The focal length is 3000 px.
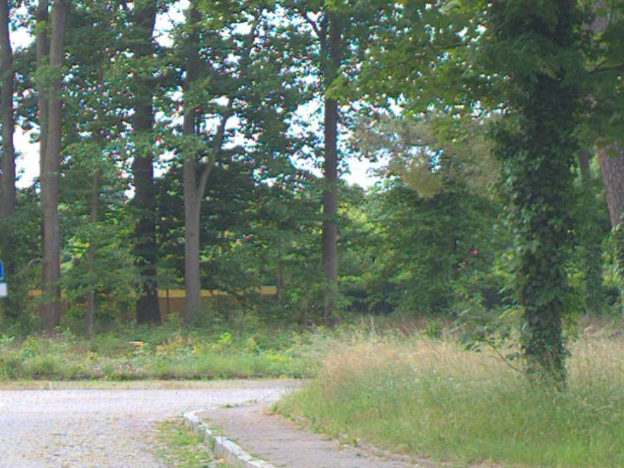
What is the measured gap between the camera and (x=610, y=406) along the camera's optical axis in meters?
27.9

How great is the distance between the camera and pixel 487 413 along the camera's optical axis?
2928 cm

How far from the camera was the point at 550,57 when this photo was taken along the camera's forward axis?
29025 millimetres

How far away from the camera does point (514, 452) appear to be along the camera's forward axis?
2729 cm

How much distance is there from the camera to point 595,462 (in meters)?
25.8

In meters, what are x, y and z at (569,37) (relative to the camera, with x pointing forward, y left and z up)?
(29.88, -2.54, 1.93)

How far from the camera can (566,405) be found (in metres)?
27.9

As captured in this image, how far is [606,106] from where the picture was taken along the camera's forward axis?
30481 mm

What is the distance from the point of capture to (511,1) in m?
29.9

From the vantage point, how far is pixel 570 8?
29.4 m
